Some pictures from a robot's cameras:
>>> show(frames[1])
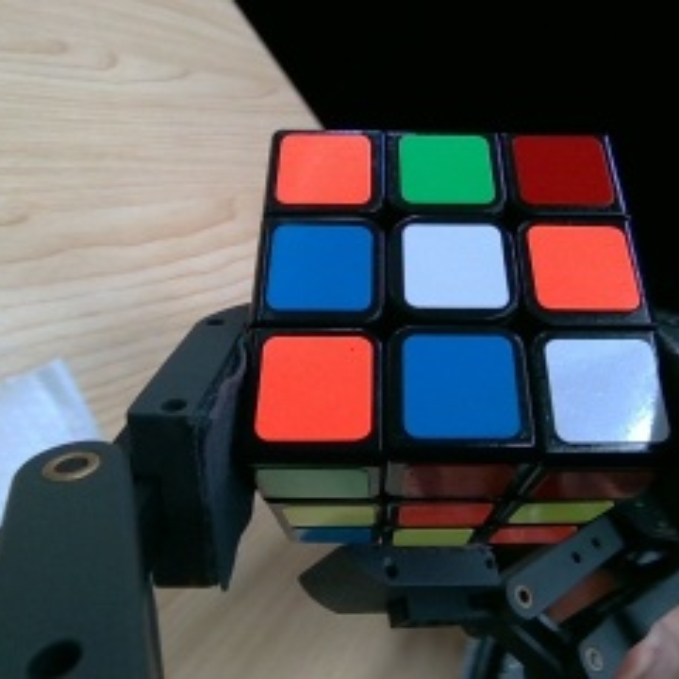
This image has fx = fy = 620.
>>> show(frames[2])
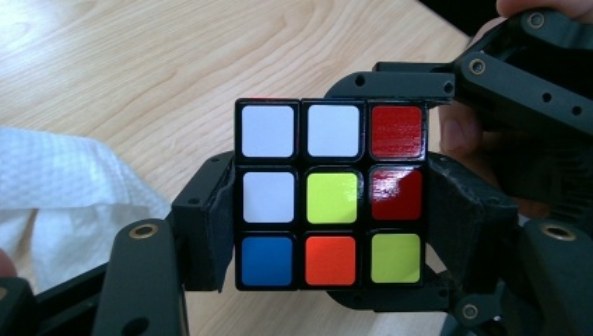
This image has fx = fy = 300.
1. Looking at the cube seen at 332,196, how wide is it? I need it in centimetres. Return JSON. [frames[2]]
{"answer_cm": 1.5}
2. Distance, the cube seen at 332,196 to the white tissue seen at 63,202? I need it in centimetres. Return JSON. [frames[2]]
{"answer_cm": 12.7}
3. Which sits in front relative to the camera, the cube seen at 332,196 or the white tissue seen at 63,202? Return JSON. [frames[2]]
{"answer": "cube"}
